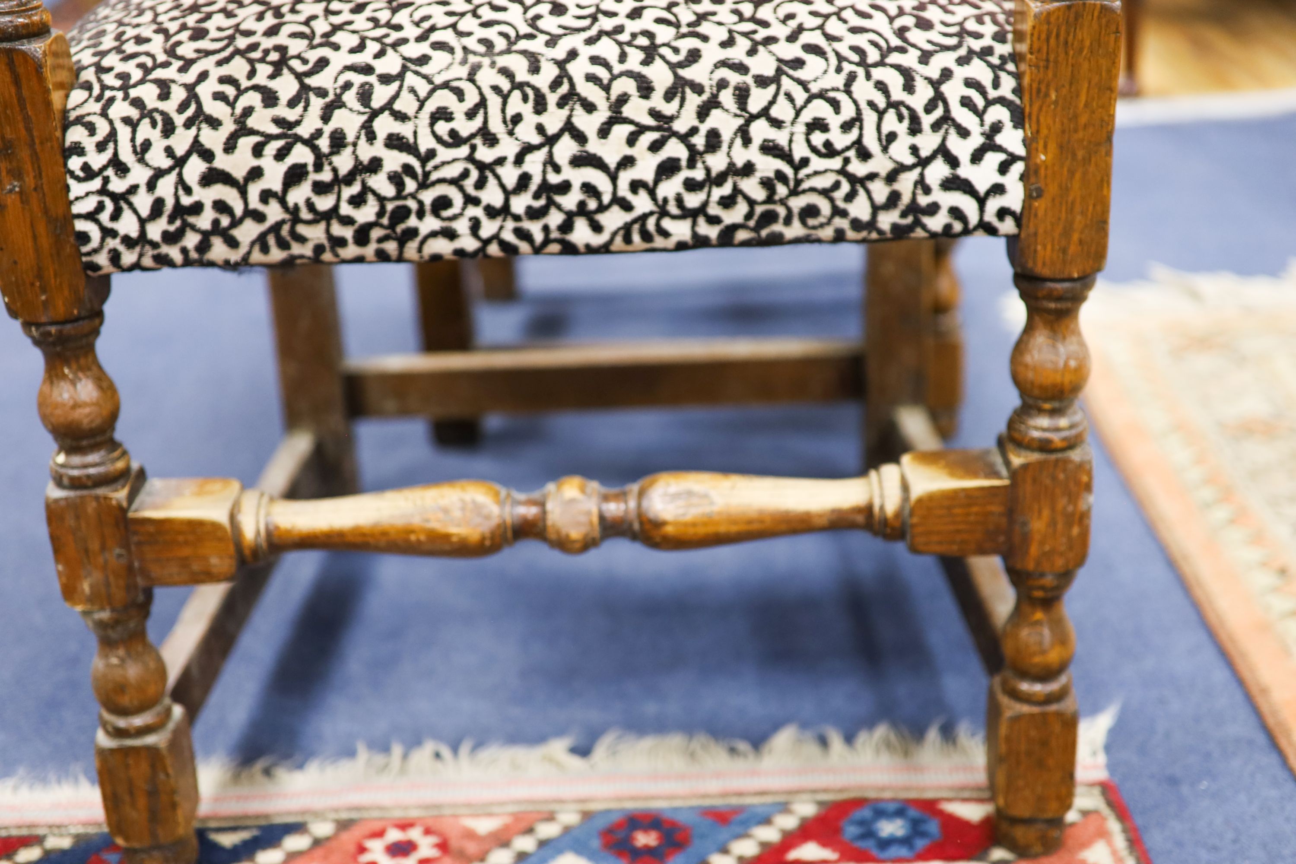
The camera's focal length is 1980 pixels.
(1) How far into the scene is the spot at pixel (824, 113), counting from the camera?
Solution: 0.937 meters.
(2) How far is the turned wooden chair leg at (1041, 570) from where the picture was taken?
Solution: 1.004 meters.
(3) Does the spot at pixel (993, 33) lie beyond 1.5 meters of the camera? (yes/no)
Solution: No.
(4) distance from camera to the spot at pixel (376, 666)?
Solution: 1.246 meters.
(5) How far would I have to move to get from the turned wooden chair leg at (1041, 570) to the spot at pixel (824, 113) in a straight line?
Solution: 0.258 meters.
(6) Quick one: depth of the spot at pixel (324, 626)?
Solution: 1.298 meters.
